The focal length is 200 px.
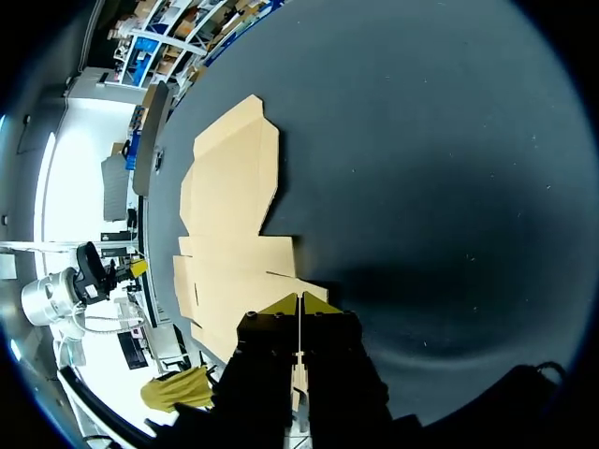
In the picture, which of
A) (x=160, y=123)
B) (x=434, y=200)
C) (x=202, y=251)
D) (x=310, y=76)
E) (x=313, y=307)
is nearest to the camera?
(x=313, y=307)

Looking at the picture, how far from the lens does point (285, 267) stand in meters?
0.177

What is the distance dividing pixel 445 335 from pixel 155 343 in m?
3.707

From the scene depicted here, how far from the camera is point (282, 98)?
18.6cm

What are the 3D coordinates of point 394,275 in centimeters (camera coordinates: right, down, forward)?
(6.4, 3.5, 12.2)

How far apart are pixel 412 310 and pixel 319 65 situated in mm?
237

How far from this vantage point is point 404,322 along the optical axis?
0.375ft

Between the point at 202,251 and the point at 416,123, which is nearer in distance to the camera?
the point at 416,123

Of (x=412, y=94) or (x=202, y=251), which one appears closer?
(x=412, y=94)

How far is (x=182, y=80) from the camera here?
2029 millimetres

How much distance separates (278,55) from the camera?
0.637ft

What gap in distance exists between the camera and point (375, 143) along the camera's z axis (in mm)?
130

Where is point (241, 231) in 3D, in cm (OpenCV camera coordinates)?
(-6.8, 0.7, 21.7)

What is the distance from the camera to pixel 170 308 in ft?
1.463

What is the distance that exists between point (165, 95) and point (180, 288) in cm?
231.1

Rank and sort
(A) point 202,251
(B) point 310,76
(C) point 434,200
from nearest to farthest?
(C) point 434,200, (B) point 310,76, (A) point 202,251

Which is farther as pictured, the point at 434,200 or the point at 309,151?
the point at 309,151

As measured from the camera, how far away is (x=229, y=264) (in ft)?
0.767

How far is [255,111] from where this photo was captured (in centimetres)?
21.0

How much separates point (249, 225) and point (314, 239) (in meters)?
0.082

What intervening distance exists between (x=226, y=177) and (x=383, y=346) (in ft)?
0.829

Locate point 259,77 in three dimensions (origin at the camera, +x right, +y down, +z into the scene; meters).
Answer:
(-0.058, -0.205, 0.214)

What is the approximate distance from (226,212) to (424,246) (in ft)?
0.713
